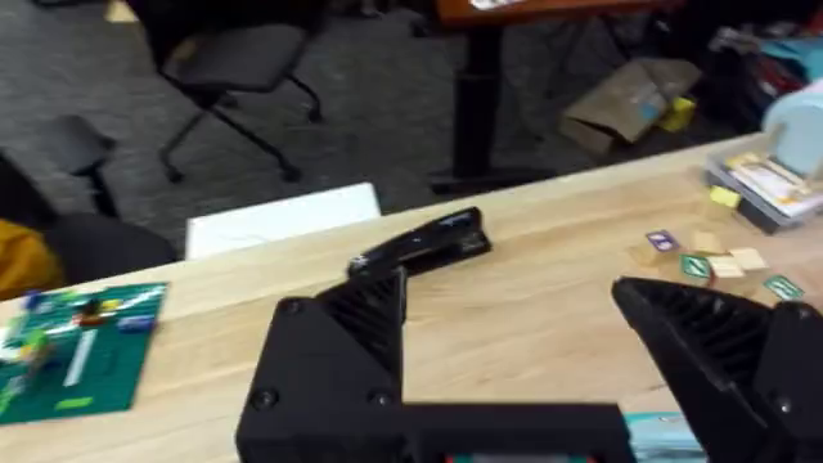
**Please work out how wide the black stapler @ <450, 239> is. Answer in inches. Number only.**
2.1

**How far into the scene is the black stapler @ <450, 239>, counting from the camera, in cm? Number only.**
56.1

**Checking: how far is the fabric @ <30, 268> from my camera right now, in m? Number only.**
0.955

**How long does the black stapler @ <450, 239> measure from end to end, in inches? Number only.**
6.7

